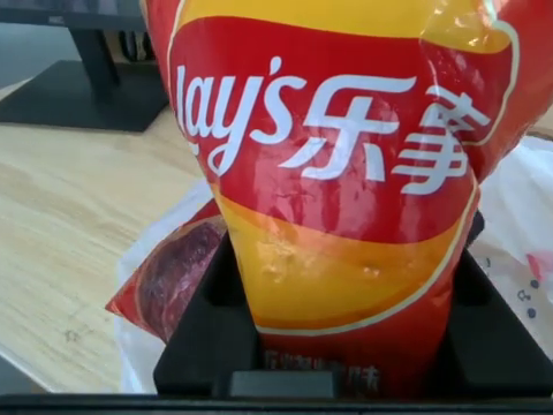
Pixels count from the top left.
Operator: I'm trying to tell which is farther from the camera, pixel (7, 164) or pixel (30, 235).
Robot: Pixel (7, 164)
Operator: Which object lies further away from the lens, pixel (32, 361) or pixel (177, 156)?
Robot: Pixel (177, 156)
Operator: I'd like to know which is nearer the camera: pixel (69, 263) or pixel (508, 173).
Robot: Pixel (508, 173)
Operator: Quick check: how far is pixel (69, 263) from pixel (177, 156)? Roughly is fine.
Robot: Roughly 17 cm
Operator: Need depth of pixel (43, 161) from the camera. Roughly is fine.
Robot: Roughly 47 cm
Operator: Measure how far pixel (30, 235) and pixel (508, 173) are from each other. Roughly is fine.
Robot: Roughly 42 cm
